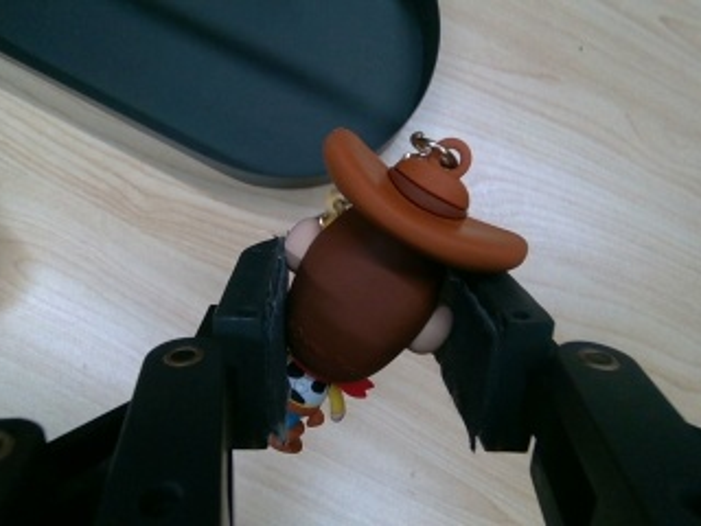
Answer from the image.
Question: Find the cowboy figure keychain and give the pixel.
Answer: column 375, row 281

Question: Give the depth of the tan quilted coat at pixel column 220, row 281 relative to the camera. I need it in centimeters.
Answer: no tan quilted coat visible

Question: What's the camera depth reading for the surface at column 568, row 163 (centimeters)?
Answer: 27.3

